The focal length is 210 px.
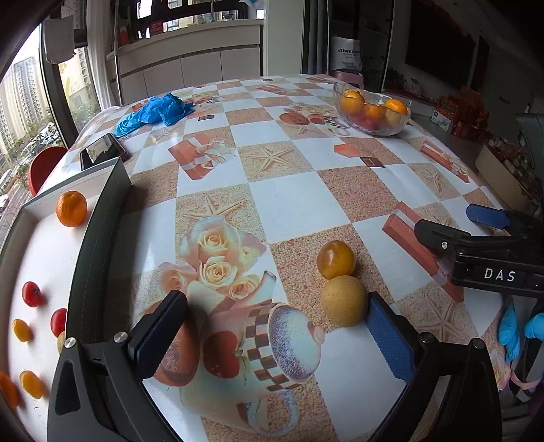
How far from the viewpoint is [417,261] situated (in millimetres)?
130

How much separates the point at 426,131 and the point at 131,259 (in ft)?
1.570

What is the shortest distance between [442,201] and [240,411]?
257 mm

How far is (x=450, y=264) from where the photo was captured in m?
0.127

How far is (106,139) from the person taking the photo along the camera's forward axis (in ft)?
0.834

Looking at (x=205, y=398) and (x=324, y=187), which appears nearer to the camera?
(x=205, y=398)

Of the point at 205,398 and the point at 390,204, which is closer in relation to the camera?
the point at 205,398

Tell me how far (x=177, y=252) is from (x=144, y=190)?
9.4 cm

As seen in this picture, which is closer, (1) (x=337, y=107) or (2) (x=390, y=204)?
(2) (x=390, y=204)

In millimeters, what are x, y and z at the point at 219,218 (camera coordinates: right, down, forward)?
(-41, -10, 152)

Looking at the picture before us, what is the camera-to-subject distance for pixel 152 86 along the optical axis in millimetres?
1048

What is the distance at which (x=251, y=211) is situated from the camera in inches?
6.15

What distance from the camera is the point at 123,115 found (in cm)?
36.1

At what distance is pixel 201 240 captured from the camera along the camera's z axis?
0.457 ft

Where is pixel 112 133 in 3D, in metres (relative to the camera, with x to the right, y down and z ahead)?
(-0.322, -0.197, 0.291)

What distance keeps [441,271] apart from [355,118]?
222 millimetres

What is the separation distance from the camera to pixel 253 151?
0.211 meters
